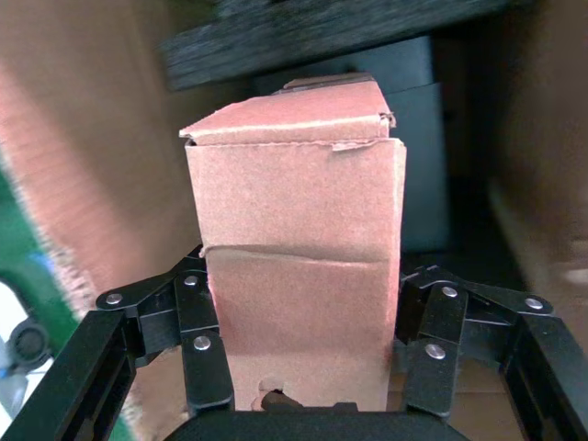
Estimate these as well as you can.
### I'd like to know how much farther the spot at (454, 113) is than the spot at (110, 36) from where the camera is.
14.4 cm.

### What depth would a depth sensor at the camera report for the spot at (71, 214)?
23.5 cm.

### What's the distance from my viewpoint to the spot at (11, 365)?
149.6 cm.

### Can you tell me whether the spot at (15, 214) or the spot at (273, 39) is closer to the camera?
The spot at (273, 39).

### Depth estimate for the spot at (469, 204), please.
44.4 cm.

